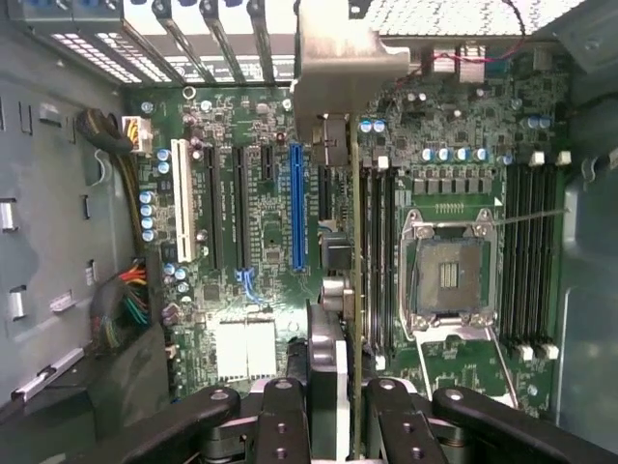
Q: Find the depth of the processor socket. [m] Use a full sentence.
A: The processor socket is at a depth of 0.294 m.
Q: To pick up the processor socket, how wide is it across? [m] Use a full sentence.
A: Measured across, the processor socket comes to 0.077 m.
